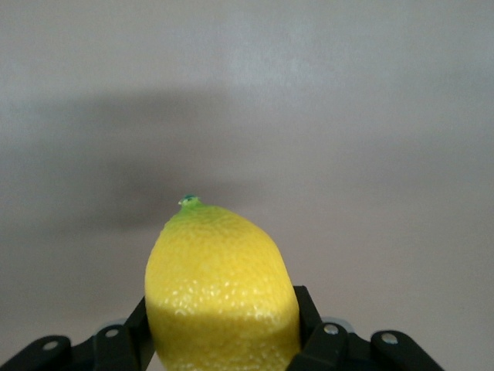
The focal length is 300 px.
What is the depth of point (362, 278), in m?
0.412
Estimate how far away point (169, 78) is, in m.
0.311
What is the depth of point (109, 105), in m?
0.313
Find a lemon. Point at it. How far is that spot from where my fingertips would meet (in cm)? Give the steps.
Where the fingertips would meet: at (229, 295), depth ≈ 16.4 cm
Lemon: at (221, 307), depth ≈ 10.1 cm
Forward = object depth - fingertip depth = 10.1 - 16.4 = -6.3 cm
Right of the fingertips ≈ 0.2 cm
Down from the fingertips ≈ -1.9 cm
Distance = sqrt(forward^2 + right^2 + down^2) = sqrt((-6.3)^2 + 0.2^2 + (-1.9)^2) = 6.6 cm
